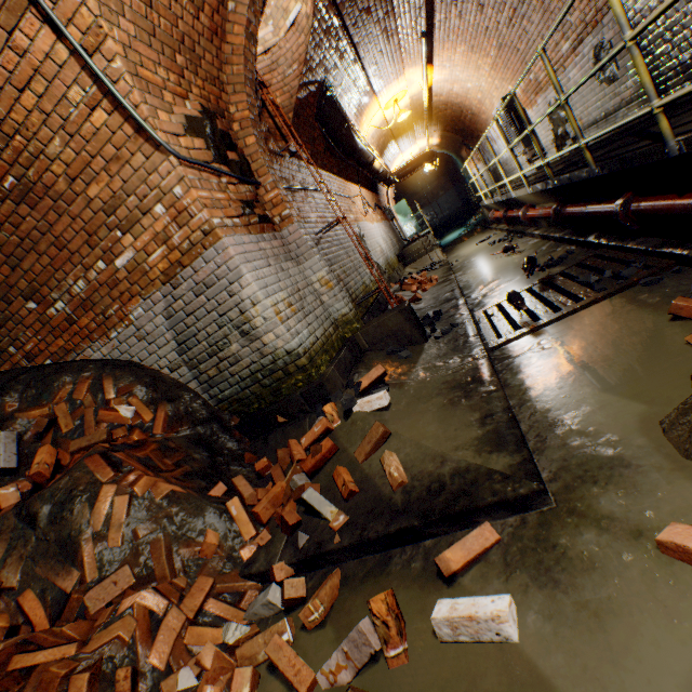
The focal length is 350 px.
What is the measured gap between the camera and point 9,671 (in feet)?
5.37

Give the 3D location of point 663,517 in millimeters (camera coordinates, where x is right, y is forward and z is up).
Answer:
(1225, 1336, -662)

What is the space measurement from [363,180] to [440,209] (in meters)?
15.0

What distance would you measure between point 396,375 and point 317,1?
5.39 m

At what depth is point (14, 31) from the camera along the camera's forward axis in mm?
2389

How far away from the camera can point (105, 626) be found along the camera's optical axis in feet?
6.00

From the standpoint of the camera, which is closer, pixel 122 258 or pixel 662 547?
pixel 662 547

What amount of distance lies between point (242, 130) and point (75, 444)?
370cm

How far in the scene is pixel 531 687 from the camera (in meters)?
1.12

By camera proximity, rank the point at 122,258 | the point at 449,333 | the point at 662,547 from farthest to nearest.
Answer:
the point at 449,333 → the point at 122,258 → the point at 662,547

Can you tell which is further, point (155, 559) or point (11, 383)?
point (11, 383)

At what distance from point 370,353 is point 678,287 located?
9.26 feet

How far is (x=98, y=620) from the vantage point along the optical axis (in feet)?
6.26

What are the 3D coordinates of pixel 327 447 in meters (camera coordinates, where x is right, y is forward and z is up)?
(-0.15, 2.80, -0.82)

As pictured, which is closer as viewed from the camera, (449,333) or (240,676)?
(240,676)

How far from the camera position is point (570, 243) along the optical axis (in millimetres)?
5102

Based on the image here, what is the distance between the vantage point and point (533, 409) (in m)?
2.33

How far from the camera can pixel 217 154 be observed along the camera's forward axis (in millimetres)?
3484

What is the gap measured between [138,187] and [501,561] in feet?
12.3

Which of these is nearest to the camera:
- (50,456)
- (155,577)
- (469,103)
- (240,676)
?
(240,676)

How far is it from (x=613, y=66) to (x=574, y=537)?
6183mm

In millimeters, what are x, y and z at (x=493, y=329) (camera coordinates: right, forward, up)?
(1683, 3945, 191)

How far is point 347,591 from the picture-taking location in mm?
1875
